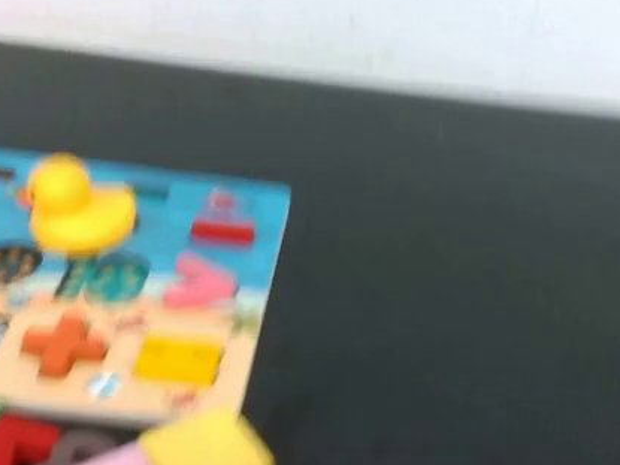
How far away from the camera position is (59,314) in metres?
0.44

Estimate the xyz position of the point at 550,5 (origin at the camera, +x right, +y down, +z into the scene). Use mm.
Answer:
(172, -163, 637)

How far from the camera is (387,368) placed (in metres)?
0.43

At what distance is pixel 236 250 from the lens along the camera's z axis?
0.49 m

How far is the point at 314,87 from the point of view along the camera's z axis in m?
0.66

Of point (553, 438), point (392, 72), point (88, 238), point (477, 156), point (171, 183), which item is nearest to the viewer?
point (553, 438)

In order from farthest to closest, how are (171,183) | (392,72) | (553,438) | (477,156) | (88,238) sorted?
(392,72)
(477,156)
(171,183)
(88,238)
(553,438)

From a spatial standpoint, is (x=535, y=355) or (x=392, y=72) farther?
(x=392, y=72)

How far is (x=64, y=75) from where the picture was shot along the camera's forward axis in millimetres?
639

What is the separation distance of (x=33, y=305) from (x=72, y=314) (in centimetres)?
2.5

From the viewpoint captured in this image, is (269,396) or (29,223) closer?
(269,396)

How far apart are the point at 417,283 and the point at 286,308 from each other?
7.6 cm

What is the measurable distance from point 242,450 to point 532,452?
13.5 cm

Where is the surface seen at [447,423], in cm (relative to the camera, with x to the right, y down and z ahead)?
(6.2, 8.6, 40.5)

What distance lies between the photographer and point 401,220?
0.53 meters

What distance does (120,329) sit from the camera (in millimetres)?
432

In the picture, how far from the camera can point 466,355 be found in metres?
0.44

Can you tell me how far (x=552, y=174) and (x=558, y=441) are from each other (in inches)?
9.29

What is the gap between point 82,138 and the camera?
57.5cm

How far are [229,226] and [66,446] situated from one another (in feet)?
0.57

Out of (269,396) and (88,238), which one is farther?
(88,238)

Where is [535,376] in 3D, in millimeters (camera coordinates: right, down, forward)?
(109, 70, 434)

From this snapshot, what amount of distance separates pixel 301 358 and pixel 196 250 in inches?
3.67
